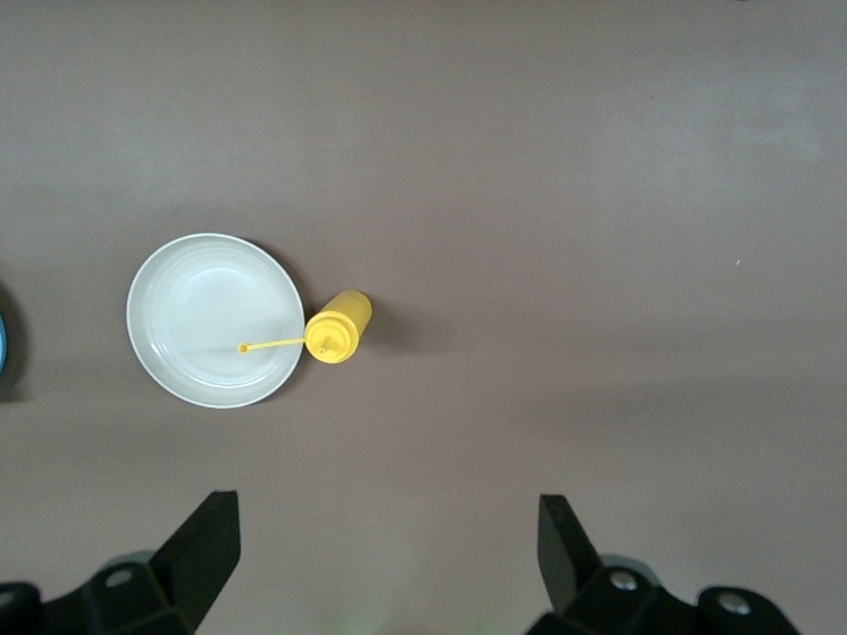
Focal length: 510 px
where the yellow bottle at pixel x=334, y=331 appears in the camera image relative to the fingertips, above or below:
Above
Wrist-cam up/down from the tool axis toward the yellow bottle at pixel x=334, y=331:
Up
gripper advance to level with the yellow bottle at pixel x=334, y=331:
279 millimetres
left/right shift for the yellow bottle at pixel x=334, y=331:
66 millimetres to the left
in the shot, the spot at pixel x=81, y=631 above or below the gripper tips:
Below
